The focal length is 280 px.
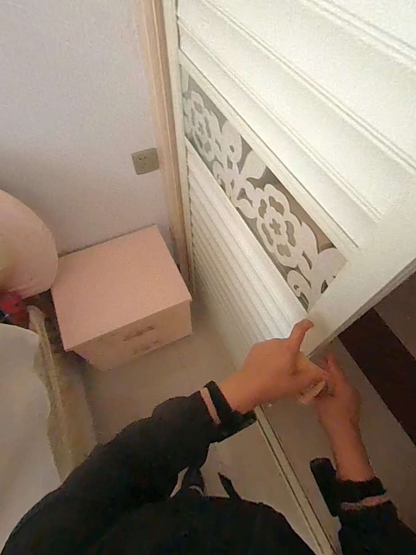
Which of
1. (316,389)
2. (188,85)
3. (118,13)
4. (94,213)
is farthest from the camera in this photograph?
(94,213)

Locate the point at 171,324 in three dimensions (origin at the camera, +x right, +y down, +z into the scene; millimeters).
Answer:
(-172, 217, 1325)

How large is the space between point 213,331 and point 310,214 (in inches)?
43.28

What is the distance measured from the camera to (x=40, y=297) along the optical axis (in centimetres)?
108.0

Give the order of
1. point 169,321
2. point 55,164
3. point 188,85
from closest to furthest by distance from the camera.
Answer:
point 188,85 < point 55,164 < point 169,321

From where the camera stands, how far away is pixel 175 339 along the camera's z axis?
141.6 cm

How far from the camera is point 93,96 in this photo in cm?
88.4

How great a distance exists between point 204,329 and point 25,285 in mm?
806

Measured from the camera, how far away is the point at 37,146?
2.892ft

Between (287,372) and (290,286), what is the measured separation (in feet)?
0.588

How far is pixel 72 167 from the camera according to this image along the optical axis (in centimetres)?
100.6

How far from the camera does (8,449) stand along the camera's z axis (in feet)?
1.935

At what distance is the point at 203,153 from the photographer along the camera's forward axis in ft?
2.365

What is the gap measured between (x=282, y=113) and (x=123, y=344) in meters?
1.076

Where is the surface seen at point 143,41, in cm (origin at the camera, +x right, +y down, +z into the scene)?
(-15.9, -57.8, 69.8)

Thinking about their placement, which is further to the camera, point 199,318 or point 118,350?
point 199,318

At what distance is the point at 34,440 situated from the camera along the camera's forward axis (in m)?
0.636

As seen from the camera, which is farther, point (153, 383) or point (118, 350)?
point (153, 383)

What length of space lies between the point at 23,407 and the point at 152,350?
760mm

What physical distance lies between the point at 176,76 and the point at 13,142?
0.514 m

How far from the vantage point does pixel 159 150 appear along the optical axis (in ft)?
3.194

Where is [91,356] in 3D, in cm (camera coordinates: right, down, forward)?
(-45.1, 30.4, 110.3)

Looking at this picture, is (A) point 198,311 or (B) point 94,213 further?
(A) point 198,311
